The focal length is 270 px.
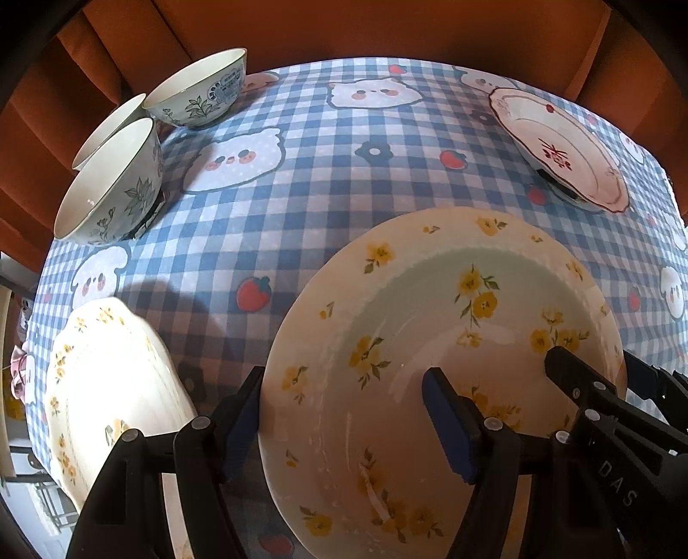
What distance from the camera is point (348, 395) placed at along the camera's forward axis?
0.350 feet

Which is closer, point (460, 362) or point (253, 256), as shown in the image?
point (460, 362)

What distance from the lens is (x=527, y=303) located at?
120 millimetres

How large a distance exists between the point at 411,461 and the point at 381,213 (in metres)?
0.145

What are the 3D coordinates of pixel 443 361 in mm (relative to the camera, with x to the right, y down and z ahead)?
(47, 30, 123)

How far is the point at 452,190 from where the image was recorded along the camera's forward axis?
6.65 inches

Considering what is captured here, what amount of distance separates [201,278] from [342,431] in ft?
0.431

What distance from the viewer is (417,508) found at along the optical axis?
0.094m

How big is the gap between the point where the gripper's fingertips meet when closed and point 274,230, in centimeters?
10.0

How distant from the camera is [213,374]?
0.139m

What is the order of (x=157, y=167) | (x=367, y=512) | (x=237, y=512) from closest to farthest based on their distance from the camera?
1. (x=367, y=512)
2. (x=237, y=512)
3. (x=157, y=167)

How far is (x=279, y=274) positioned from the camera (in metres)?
0.156

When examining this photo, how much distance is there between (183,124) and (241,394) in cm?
27.1

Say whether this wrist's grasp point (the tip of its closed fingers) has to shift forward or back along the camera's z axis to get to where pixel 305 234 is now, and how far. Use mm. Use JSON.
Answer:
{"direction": "forward", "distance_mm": 33}

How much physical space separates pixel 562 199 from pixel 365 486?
262 millimetres

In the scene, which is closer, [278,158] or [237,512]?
[237,512]

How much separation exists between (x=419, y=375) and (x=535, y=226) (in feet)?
0.481

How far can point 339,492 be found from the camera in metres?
0.085

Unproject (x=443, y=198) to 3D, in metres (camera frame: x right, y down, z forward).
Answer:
(0.068, -0.072, 0.167)

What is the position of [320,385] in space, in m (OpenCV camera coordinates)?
(-0.010, 0.032, 0.098)

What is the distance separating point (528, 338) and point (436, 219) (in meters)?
0.083

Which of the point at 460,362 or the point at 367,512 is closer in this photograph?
the point at 367,512

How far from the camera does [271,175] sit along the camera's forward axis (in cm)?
18.3

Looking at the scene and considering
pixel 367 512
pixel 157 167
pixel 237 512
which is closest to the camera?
pixel 367 512

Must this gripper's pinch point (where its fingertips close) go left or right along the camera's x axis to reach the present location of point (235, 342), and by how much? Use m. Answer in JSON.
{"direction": "left", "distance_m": 0.065}

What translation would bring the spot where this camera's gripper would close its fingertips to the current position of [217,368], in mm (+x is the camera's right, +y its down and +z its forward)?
(-76, 5, 10)

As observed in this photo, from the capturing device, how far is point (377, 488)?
0.319 ft
